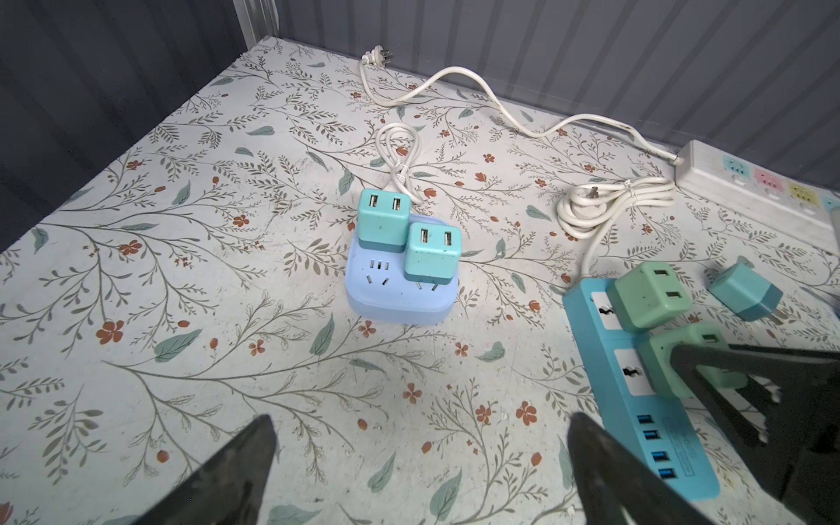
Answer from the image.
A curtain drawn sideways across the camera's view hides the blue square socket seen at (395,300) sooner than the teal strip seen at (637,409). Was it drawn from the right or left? left
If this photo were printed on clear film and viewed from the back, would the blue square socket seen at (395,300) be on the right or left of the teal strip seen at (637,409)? right
